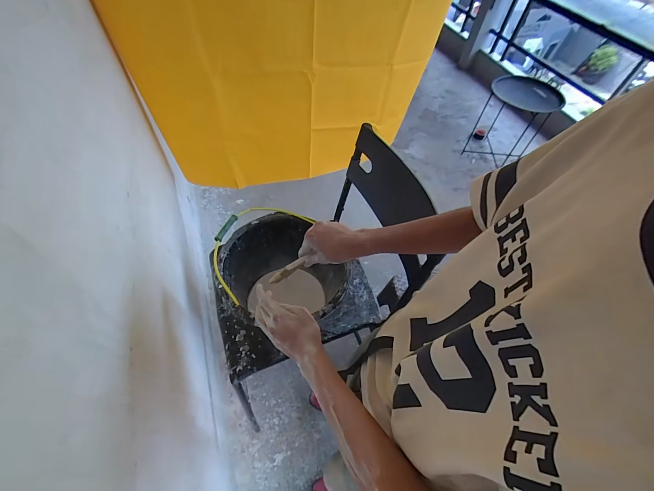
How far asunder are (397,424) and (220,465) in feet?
2.76

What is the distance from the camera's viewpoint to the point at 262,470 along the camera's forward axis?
1.11 m

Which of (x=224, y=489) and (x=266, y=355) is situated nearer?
(x=266, y=355)

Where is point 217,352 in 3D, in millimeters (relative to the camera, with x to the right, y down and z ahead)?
(-486, 473, 1333)

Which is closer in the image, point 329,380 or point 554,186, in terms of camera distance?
point 554,186

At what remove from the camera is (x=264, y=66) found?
39.94 inches

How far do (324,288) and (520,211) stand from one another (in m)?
0.56

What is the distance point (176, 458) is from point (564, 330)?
2.745 ft

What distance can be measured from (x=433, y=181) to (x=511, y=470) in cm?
199.2

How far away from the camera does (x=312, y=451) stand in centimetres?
115.9

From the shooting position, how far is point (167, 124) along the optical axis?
1133 millimetres

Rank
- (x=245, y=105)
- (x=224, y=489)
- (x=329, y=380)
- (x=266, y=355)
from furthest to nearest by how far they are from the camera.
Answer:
(x=245, y=105), (x=224, y=489), (x=266, y=355), (x=329, y=380)

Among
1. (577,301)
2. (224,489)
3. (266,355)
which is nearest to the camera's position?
(577,301)

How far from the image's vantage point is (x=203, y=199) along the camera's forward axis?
1.77 m

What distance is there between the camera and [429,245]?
49.6 cm

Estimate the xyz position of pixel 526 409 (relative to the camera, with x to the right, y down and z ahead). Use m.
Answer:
(0.133, 0.110, 0.201)

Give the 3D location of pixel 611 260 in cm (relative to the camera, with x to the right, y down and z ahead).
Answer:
(15.7, 0.8, 16.6)

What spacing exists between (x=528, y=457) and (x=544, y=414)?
0.03 m

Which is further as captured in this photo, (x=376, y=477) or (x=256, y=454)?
(x=256, y=454)

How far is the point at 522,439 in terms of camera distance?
196mm

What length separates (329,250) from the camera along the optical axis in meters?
0.52

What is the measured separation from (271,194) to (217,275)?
4.375 feet

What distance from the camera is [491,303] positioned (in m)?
0.27
